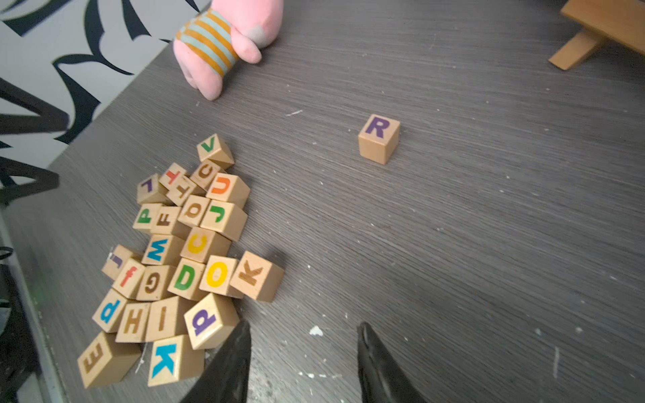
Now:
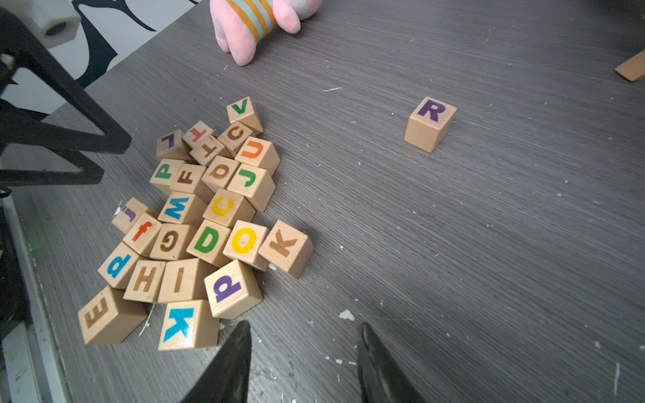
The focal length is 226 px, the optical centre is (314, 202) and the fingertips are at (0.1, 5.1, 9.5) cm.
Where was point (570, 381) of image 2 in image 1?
[515, 370]
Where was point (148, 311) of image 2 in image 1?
[141, 349]
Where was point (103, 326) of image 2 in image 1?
[100, 370]
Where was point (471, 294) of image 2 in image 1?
[425, 297]
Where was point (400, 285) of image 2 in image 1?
[362, 296]
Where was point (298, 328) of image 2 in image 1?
[273, 348]
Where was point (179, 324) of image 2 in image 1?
[164, 360]
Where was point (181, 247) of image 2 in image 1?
[162, 287]
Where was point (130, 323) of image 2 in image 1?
[126, 363]
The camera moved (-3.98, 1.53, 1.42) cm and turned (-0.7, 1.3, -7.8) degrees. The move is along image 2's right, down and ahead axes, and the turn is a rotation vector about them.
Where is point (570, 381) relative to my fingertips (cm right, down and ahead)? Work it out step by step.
Same point in image 1: (515, 370)
Lens distortion: small
Without the rotation = (515, 370) rotated by (0.7, -1.3, 7.8) degrees = (481, 387)
Shift in x = 481 - 570 = -89 px
Pixels from centre = 481 - 314 = 167 px
Depth = (focal length * move right - pixels from centre * move ahead) / shift = (226 * (-3.98) - 167 * 1.42) / (-89) = (-899.48 - 237.14) / (-89) = -1136.62 / (-89) = 12.8 cm
Right of the camera ≈ 14.6 cm
Down from the camera ≈ 9.5 cm
From the fingertips = (right, down, depth) - fingertips = (14.6, 9.5, 12.8) - (0.1, 5.1, 9.5) = (14.5, 4.4, 3.3) cm
Would the fingertips close on that exact spot? no
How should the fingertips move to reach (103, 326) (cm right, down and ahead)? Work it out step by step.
Same point in image 1: (100, 370)
Lens distortion: small
Without the rotation = (100, 370) rotated by (0.7, -1.3, 7.8) degrees = (71, 338)
Shift in x = 71 - 103 = -32 px
Pixels from centre = 71 - 314 = -243 px
Depth = (focal length * move right - pixels from centre * move ahead) / shift = (226 * (-3.98) - (-243) * 1.42) / (-32) = (-899.48 - (-345.06)) / (-32) = -554.42 / (-32) = 17.3 cm
Right of the camera ≈ -16.2 cm
Down from the camera ≈ 8.9 cm
From the fingertips = (right, down, depth) - fingertips = (-16.2, 8.9, 17.3) - (0.1, 5.1, 9.5) = (-16.3, 3.8, 7.8) cm
Would the fingertips close on that exact spot? no
